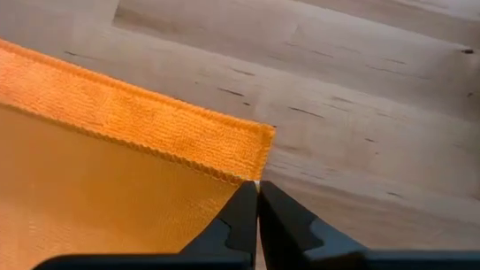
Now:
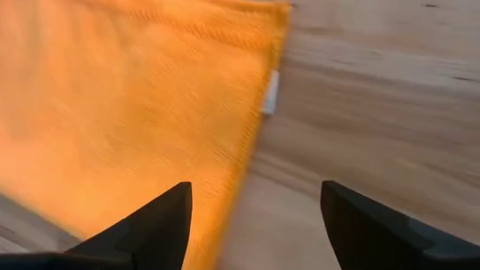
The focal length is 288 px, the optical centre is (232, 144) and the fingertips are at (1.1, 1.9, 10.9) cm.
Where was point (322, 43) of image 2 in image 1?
[296, 160]
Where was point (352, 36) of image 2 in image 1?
[318, 157]
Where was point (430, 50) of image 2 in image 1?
[371, 171]
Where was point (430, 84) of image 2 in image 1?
[372, 196]
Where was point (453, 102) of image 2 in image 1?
[386, 210]
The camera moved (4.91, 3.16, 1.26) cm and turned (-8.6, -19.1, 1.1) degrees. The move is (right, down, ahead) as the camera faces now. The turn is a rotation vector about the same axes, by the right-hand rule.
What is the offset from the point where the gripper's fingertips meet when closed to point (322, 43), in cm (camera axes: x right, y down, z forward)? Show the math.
In image 1: (296, 160)
Lens distortion: small
With the camera's turn undone = (296, 160) rotated by (8.6, 19.1, -1.1) degrees = (410, 113)
Parallax in x = 410 - 322 = 88 px
Pixels from centre = 410 - 232 = 178 px
Depth = (focal length * move right - pixels from centre * move ahead) / parallax = (288 * 4.91 - 178 * 1.26) / 88 = (1414.08 - 224.28) / 88 = 1189.8 / 88 = 13.5 cm
Right of the camera = (x - centre x) * depth / focal length = (322 - 232) * 13.5 / 288 = 4.2 cm
Down from the camera = (y - centre y) * depth / focal length = (43 - 144) * 13.5 / 288 = -4.7 cm
Offset = (right, down, depth) - fingertips = (4.2, -4.7, 13.5) - (1.1, 1.9, 10.9) = (3.1, -6.6, 2.6) cm
Between the fingers? no
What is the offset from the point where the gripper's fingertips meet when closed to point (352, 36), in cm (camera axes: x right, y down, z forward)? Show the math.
In image 1: (318, 157)
Lens distortion: small
With the camera's turn undone = (318, 157) rotated by (8.6, 19.1, -1.1) degrees = (440, 109)
Parallax in x = 440 - 352 = 88 px
Pixels from centre = 440 - 232 = 208 px
Depth = (focal length * move right - pixels from centre * move ahead) / parallax = (288 * 4.91 - 208 * 1.26) / 88 = (1414.08 - 262.08) / 88 = 1152 / 88 = 13.1 cm
Right of the camera = (x - centre x) * depth / focal length = (352 - 232) * 13.1 / 288 = 5.5 cm
Down from the camera = (y - centre y) * depth / focal length = (36 - 144) * 13.1 / 288 = -4.9 cm
Offset = (right, down, depth) - fingertips = (5.5, -4.9, 13.1) - (1.1, 1.9, 10.9) = (4.4, -6.8, 2.2) cm
Between the fingers? no
